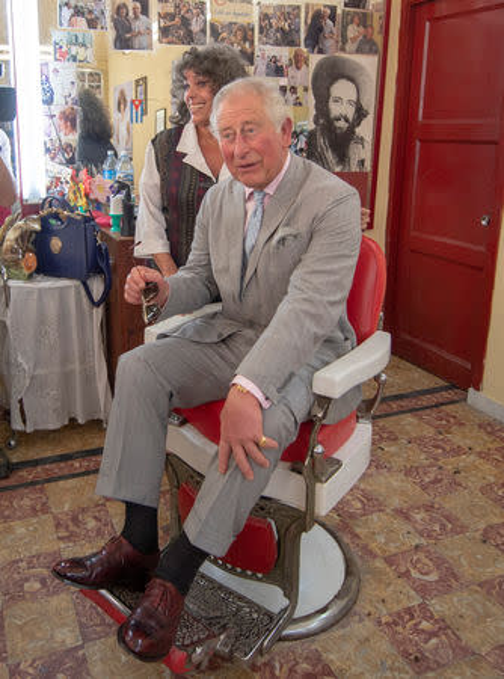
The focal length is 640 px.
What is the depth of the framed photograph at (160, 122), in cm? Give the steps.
Endpoints: (160, 108), (159, 132)
True size ≈ 11.8 cm
Size in pixels = √((160 − 159)² + (132 − 108)²) = 24 px
Depth = focal length × true size / size in pixels = 640 × 11.8 / 24 = 314.7 cm
